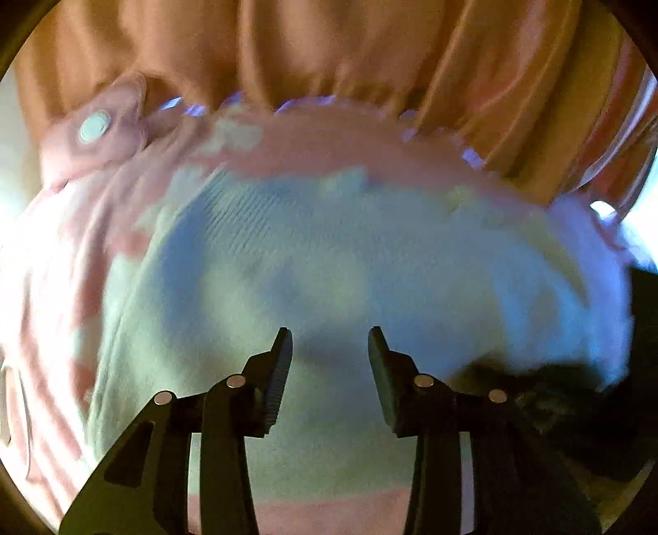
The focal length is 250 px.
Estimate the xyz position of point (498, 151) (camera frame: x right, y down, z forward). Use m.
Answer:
(0.298, -0.208, 0.335)

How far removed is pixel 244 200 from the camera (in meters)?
0.214

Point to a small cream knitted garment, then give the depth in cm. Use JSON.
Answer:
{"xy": [329, 264], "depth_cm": 18.8}

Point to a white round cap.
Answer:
[95,124]

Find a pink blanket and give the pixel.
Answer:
(54, 288)

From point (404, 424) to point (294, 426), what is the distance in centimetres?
8.2

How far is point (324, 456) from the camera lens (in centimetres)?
11.2

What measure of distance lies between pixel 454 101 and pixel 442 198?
0.776 ft

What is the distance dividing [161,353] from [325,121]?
372 mm

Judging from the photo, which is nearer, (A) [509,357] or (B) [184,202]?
(A) [509,357]

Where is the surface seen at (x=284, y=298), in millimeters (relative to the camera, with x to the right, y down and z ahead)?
(-29, 19, 166)

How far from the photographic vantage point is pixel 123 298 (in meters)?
0.154

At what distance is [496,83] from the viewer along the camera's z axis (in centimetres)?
27.1

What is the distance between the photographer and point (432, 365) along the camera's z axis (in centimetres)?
15.4

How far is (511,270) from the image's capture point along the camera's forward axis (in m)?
0.219

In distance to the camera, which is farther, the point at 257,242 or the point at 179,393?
the point at 257,242

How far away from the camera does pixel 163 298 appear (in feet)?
0.486

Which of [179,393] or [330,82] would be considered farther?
[330,82]

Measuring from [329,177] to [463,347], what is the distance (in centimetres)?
20.2

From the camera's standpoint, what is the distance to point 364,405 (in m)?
0.133
